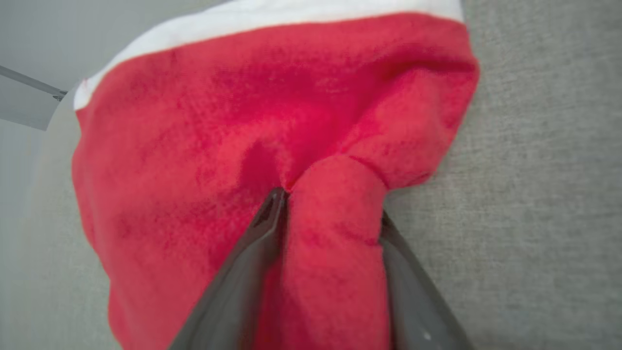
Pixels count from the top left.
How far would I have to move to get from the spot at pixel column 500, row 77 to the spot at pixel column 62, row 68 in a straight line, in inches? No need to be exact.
49 in.

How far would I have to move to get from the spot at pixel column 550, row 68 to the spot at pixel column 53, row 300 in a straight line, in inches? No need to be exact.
16 in.

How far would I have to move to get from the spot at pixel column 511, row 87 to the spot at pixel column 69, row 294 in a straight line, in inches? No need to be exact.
14 in.

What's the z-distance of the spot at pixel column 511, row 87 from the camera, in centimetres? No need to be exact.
10 cm.

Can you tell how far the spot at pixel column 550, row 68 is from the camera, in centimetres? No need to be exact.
9 cm.

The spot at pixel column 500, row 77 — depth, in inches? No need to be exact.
4 in.

